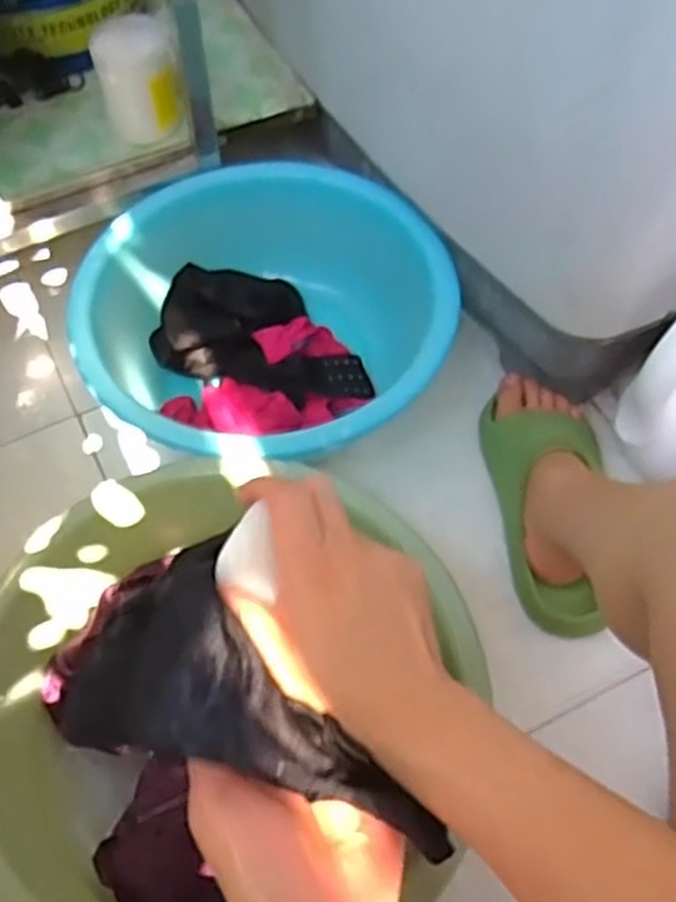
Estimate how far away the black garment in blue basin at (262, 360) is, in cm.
87.5
